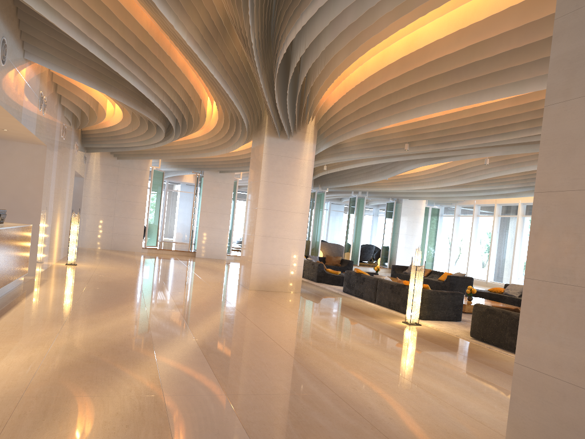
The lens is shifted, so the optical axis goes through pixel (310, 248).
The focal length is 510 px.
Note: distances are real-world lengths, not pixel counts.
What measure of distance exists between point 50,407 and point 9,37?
5.18 metres

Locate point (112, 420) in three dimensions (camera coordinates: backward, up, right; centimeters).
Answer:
(-346, -117, -135)

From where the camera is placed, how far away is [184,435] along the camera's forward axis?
10.9ft

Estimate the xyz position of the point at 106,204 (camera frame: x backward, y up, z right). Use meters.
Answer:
(-19.58, 1.69, -7.87)

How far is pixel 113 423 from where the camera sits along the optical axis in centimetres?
341

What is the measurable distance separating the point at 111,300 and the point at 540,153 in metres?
6.82

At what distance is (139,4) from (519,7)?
4.47 metres

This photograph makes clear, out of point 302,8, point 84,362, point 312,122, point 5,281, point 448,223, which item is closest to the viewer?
point 84,362

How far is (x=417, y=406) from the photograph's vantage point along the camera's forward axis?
175 inches

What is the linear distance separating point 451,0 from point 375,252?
24972mm

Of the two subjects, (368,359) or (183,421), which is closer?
(183,421)

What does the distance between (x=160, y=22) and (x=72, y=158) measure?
30.8ft

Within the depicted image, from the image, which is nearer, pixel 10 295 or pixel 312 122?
pixel 10 295

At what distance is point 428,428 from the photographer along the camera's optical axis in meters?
3.93

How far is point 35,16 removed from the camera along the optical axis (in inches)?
268

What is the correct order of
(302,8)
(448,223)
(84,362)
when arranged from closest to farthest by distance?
(84,362)
(302,8)
(448,223)

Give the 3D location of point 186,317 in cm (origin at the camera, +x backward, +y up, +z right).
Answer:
(-745, -101, -182)

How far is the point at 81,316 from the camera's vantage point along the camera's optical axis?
6.75m

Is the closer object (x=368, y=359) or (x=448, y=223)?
(x=368, y=359)

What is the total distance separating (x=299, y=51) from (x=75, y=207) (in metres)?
14.9

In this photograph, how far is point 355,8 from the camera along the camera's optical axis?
529 centimetres

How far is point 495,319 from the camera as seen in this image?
7616 millimetres

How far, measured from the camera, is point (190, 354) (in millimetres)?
5384
